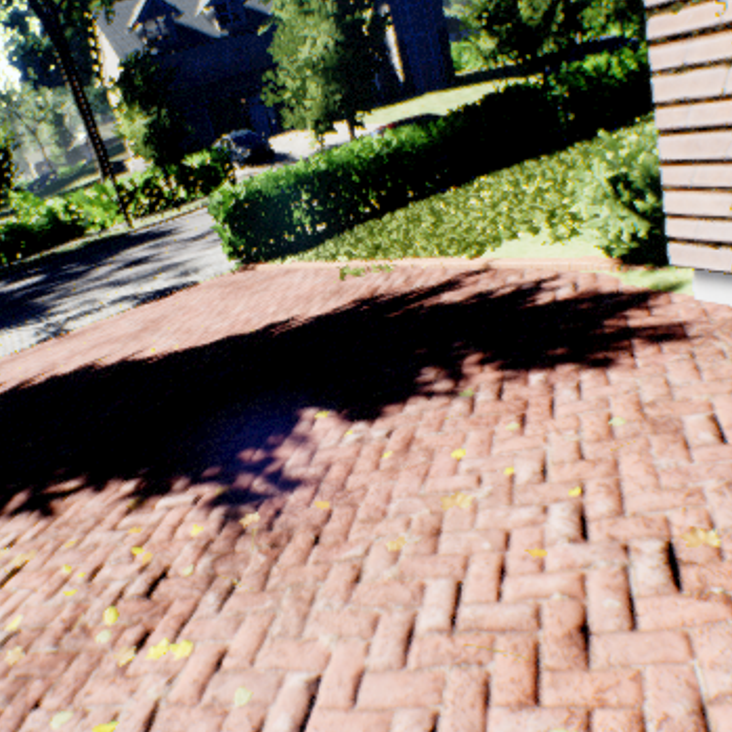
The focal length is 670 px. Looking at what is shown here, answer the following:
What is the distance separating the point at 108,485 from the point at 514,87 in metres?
16.9

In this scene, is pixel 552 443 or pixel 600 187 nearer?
pixel 552 443

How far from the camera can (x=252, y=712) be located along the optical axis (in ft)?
8.88

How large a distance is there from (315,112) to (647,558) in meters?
16.9

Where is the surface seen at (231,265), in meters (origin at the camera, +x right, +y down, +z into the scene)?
(-3.27, -2.44, 15.61)

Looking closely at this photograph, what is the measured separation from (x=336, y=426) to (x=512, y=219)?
5851 millimetres

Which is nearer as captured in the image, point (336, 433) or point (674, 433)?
point (674, 433)

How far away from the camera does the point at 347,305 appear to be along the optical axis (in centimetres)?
807

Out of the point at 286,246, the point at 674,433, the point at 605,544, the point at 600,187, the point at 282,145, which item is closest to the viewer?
the point at 605,544

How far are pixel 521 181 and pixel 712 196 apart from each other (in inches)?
356

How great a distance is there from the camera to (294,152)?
117 feet

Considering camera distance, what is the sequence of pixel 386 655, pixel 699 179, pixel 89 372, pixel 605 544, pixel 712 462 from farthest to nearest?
1. pixel 89 372
2. pixel 699 179
3. pixel 712 462
4. pixel 605 544
5. pixel 386 655

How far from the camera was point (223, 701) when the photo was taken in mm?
2785

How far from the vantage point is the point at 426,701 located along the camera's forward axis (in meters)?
2.59

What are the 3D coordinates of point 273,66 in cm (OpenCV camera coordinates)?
(-654, -2083, 4470)

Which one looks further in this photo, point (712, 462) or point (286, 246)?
point (286, 246)

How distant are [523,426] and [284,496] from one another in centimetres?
151

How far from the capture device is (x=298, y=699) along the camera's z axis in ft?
8.91

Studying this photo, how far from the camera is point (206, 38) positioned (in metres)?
42.0

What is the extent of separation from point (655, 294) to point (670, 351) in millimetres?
1095

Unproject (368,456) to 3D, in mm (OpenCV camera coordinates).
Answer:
(-16, 557, 4342)

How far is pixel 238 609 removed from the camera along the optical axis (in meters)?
3.28

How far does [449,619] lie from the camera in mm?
2931
